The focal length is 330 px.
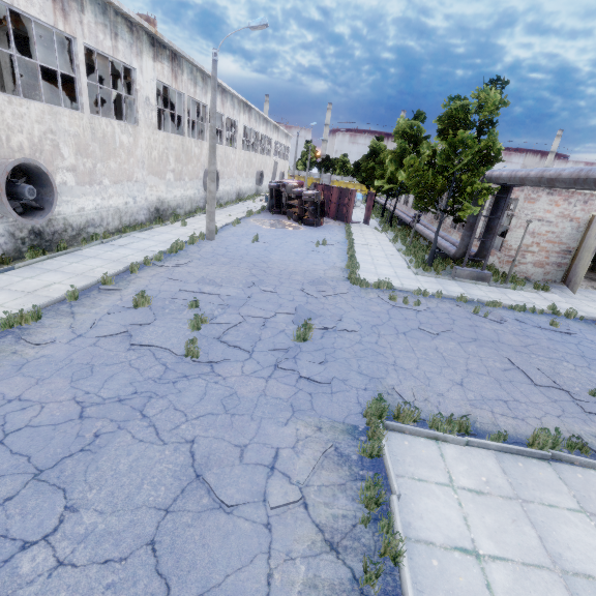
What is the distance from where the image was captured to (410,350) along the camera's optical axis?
30.7ft

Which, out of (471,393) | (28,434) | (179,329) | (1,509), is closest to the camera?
(1,509)

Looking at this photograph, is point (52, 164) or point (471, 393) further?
point (52, 164)

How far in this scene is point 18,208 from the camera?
12.1m

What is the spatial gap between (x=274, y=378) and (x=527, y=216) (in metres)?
18.2

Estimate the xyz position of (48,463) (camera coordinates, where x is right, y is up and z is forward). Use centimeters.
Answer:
(-361, -238, 473)

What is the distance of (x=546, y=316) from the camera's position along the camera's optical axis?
13.6 m

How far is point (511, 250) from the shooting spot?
19039mm

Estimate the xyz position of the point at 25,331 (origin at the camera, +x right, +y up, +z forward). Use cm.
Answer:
(-648, -80, 781)

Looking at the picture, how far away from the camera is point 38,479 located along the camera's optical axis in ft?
14.7

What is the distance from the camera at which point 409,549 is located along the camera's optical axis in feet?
13.9

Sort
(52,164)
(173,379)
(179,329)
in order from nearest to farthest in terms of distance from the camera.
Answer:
(173,379), (179,329), (52,164)

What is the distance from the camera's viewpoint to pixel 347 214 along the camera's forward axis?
31.9 meters

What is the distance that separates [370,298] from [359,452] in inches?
316

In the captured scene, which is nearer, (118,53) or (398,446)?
(398,446)

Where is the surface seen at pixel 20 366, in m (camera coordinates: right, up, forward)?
(-5.59, -1.38, 6.61)

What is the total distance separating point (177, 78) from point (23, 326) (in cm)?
1959

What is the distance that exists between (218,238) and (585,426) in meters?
17.5

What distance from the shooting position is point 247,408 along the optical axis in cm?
632

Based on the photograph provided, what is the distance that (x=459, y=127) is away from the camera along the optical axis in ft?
55.4

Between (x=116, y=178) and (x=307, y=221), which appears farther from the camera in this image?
(x=307, y=221)

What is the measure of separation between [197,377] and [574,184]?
11757mm

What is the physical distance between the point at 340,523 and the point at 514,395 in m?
5.74
